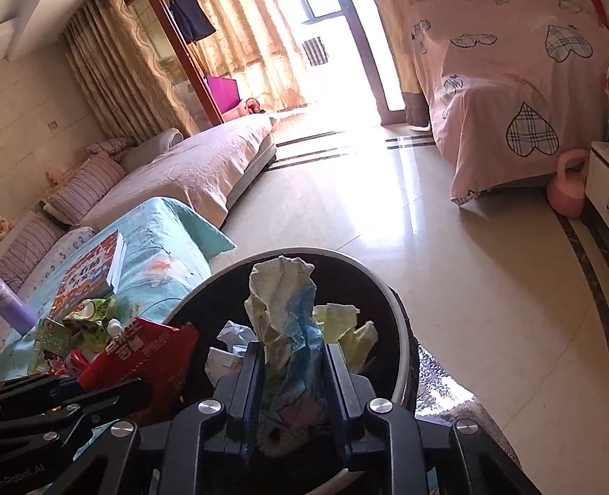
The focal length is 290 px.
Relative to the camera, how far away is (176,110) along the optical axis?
6.849 feet

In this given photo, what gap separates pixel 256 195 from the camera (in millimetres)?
1692

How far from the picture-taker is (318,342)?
0.121 meters

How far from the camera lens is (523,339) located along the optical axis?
0.549 m

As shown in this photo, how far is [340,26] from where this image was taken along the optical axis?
2537 millimetres

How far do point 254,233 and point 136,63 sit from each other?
76.30 inches

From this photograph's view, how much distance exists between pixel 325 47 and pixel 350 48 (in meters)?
0.284

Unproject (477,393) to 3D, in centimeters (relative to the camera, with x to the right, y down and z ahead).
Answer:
(39.1, 31.1, 50.6)

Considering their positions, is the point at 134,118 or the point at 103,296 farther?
the point at 134,118

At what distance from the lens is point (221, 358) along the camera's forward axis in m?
0.122

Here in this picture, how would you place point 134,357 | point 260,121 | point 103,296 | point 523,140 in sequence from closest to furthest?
1. point 134,357
2. point 103,296
3. point 523,140
4. point 260,121

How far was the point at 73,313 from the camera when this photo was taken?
29.9 cm

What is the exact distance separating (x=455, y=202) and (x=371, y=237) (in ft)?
1.187

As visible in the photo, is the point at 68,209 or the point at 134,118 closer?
the point at 68,209

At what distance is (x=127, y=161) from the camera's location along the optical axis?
2.191 metres

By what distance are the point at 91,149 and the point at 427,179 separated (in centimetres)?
275.2

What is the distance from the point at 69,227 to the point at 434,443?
2.513m

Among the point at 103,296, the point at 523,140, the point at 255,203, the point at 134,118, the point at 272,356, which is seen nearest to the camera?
the point at 272,356

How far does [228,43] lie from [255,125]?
7.102 ft

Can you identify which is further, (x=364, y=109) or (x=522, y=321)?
(x=364, y=109)

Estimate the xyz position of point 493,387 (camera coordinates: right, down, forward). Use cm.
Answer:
(43.2, 29.8, 50.0)

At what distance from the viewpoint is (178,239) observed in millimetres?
503

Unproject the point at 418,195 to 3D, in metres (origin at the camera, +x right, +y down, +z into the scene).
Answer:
(0.481, -0.226, 1.166)
